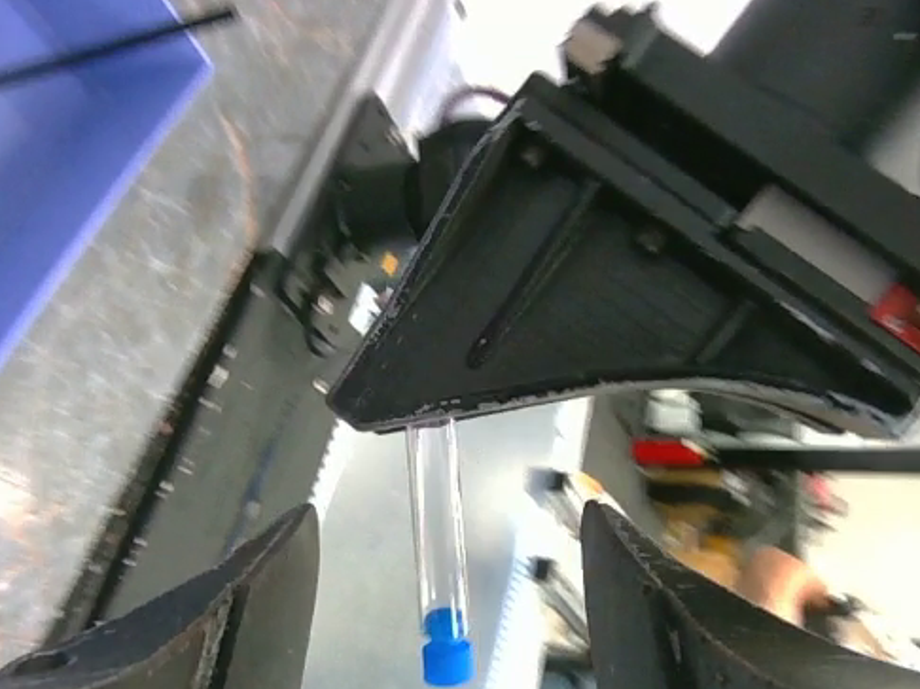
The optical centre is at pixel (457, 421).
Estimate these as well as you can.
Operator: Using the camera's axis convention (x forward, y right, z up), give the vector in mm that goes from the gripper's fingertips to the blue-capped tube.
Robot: (30, -3, 1)
